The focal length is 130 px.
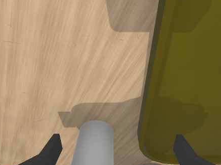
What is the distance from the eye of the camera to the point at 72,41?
0.315ft

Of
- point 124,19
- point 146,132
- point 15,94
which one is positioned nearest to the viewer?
point 124,19

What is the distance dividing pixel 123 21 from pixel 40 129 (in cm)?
15.1

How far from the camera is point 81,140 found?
0.128m

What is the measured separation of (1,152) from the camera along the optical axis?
0.618ft

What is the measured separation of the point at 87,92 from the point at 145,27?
2.92 inches

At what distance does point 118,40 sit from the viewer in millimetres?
95

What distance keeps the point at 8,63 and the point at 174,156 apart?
0.720ft

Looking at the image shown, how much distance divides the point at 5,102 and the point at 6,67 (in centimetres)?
4.3

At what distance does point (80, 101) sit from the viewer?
0.424 ft

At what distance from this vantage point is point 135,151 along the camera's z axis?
0.181 metres

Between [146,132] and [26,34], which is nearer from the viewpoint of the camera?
[26,34]

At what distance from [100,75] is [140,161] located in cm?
16.4

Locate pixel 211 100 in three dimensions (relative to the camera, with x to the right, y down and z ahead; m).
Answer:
(0.096, 0.017, 0.121)

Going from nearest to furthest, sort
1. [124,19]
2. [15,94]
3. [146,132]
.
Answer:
[124,19] < [15,94] < [146,132]

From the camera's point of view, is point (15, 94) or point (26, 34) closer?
point (26, 34)

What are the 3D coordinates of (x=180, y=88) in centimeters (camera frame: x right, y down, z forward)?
(6.2, 0.5, 11.4)

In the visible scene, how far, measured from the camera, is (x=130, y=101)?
0.128m

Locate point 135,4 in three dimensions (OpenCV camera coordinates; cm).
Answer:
(1.6, -4.9, 8.2)

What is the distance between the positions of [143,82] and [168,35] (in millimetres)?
43

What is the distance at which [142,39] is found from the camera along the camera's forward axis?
0.308ft

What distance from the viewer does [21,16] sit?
88 mm
